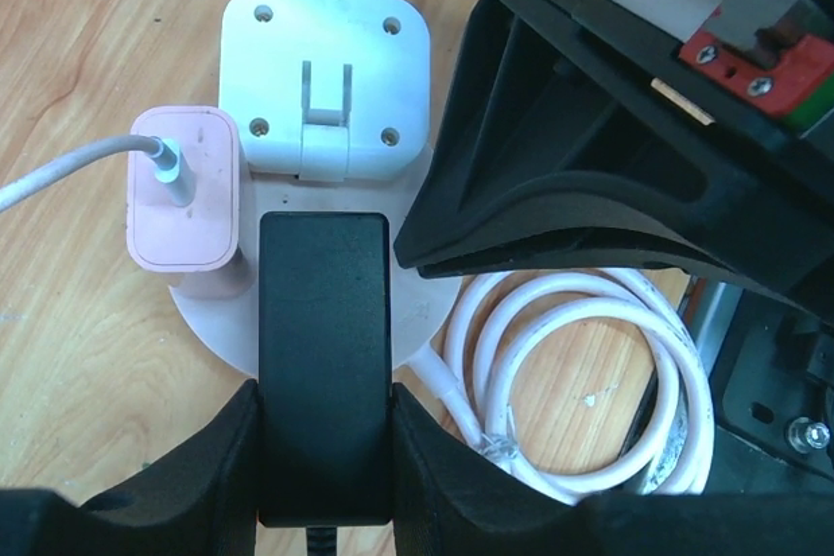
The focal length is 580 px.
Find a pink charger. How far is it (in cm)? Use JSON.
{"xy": [182, 213], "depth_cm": 14.2}
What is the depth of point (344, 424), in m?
0.125
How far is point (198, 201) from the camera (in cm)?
14.2
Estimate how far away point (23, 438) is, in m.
0.199
